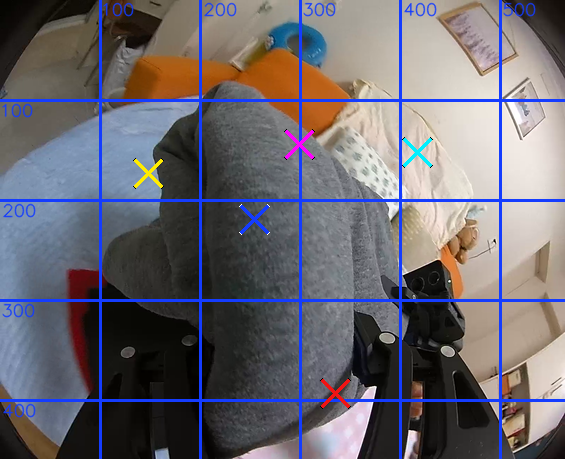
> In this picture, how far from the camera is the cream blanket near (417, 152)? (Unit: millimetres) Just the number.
875
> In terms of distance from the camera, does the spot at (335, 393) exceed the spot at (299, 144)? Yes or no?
no
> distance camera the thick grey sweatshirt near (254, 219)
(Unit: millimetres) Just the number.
72
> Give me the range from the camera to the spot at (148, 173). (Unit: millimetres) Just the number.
404
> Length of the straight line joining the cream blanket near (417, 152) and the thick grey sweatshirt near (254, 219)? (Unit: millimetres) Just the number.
1138
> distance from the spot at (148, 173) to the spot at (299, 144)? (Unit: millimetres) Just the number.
442
